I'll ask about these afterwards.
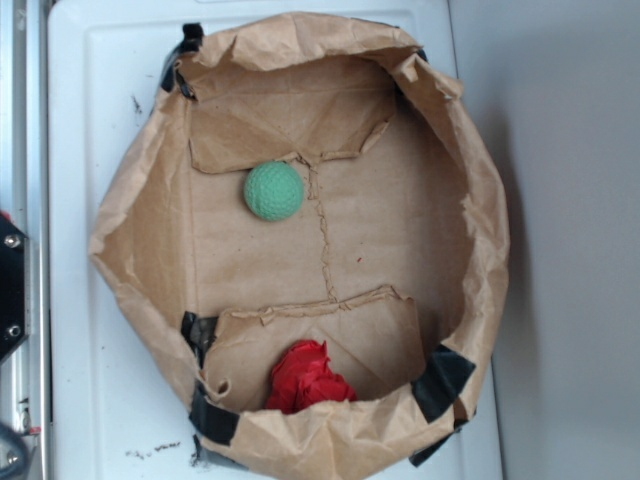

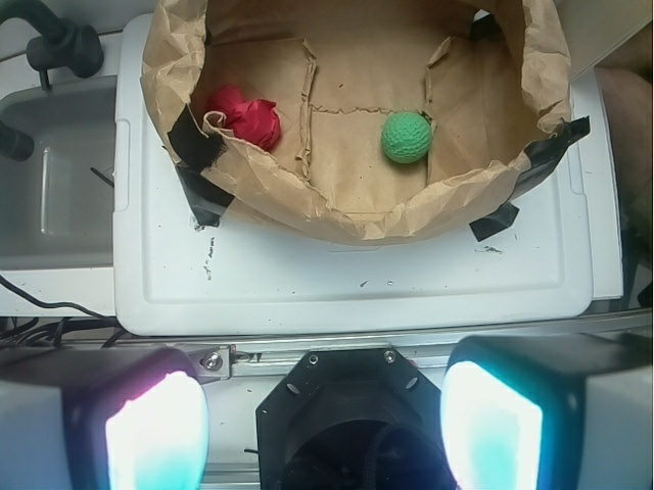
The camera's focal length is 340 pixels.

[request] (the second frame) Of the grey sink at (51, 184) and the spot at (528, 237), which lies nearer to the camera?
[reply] The spot at (528, 237), I think.
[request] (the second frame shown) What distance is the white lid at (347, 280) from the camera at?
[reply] Its depth is about 283 mm.
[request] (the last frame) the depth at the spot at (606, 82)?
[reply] About 389 mm from the camera.
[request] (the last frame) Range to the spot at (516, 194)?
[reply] 198 mm or so.
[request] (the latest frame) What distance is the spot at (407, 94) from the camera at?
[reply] Maybe 291 mm.
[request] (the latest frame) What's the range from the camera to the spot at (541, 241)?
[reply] 281 mm.
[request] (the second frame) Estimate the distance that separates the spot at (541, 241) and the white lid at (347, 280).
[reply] They're about 171 mm apart.
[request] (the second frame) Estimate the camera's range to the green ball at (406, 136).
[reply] The depth is 253 mm.
